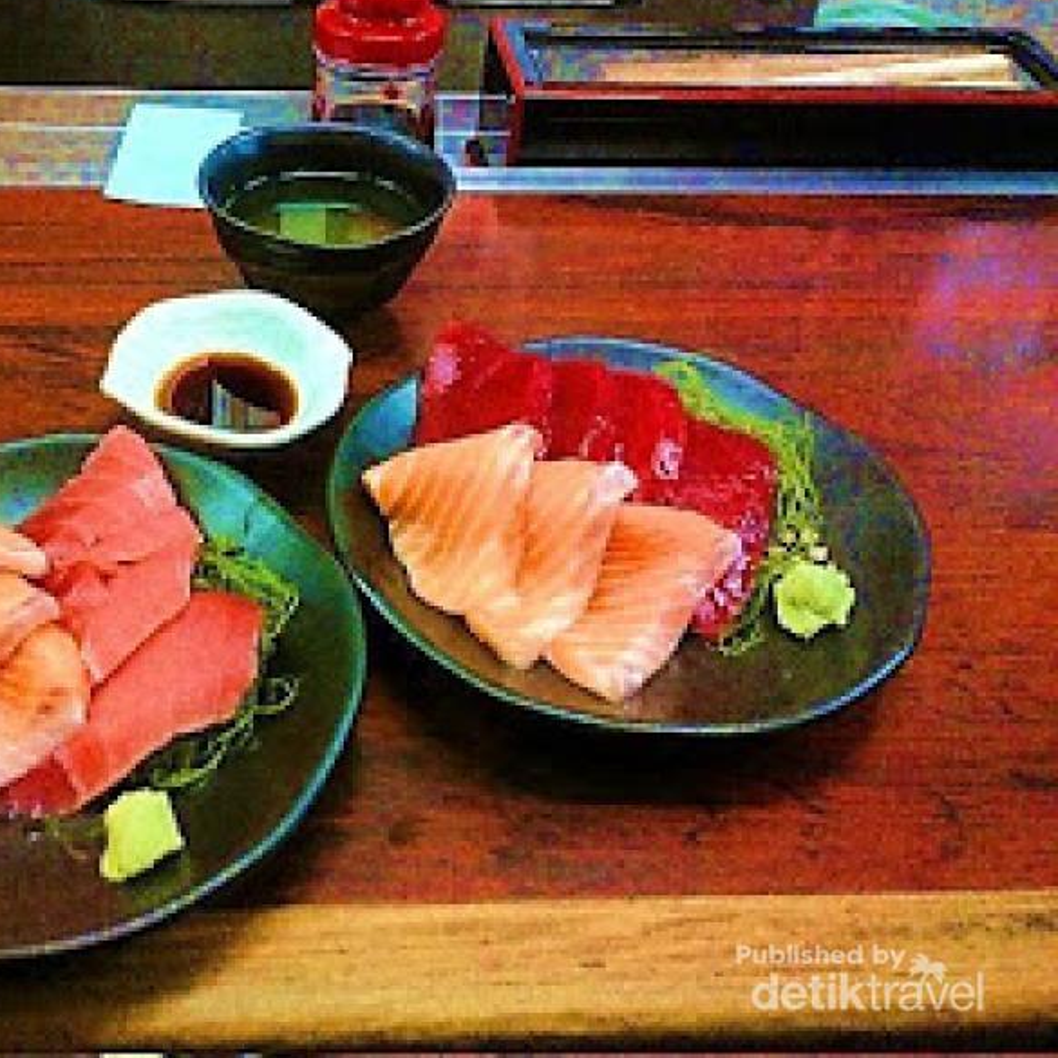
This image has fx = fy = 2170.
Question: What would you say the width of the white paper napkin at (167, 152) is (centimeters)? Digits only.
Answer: 6.9

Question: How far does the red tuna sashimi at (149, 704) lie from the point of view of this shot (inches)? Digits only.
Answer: 25.9

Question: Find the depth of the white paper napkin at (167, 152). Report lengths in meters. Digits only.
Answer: 0.997

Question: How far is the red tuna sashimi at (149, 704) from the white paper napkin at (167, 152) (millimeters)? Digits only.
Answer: 407

